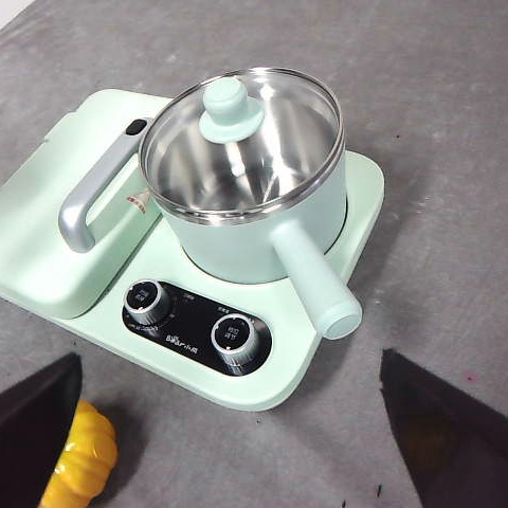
**Which image half, right or left, should the arm drop a lid in so it shares a side with the pumpkin at (x=87, y=460)?**
left

**To slide the pumpkin at (x=87, y=460) toward the centre of the photo, which side of it should I push, left or right?**
left

